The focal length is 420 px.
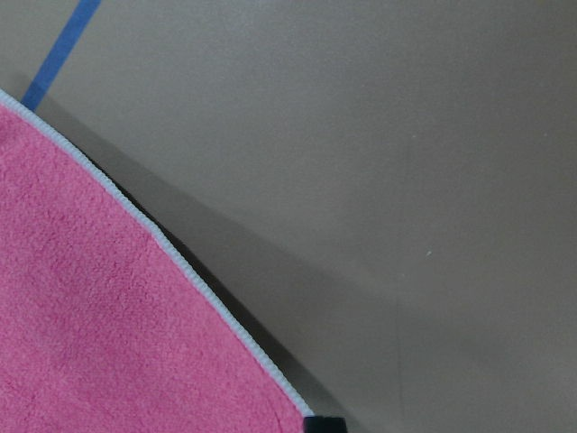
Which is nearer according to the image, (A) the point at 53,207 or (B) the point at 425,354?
(B) the point at 425,354

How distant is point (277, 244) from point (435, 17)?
0.393ft

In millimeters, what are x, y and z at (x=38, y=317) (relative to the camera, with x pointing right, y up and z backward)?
(-129, -53, -214)

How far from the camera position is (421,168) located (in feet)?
0.592

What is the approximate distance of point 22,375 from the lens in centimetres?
21.9

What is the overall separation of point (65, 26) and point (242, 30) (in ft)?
0.312

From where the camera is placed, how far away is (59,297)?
0.690 ft

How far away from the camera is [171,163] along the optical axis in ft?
0.677

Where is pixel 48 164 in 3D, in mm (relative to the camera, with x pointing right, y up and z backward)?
(-122, 26, -211)

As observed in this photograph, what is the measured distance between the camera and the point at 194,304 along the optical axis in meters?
0.198

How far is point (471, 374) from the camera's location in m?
0.185

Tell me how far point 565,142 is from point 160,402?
0.213 meters

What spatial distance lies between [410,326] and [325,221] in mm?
61

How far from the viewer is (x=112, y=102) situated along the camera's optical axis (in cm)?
21.0

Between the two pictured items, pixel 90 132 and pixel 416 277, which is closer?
pixel 416 277

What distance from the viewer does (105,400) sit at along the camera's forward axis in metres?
0.208

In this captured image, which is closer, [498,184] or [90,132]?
[498,184]

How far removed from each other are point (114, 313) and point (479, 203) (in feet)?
0.582

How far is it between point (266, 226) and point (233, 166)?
0.033 m

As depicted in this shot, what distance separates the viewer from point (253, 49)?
19.1 centimetres

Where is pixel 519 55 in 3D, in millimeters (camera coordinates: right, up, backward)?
(93, 64, -168)
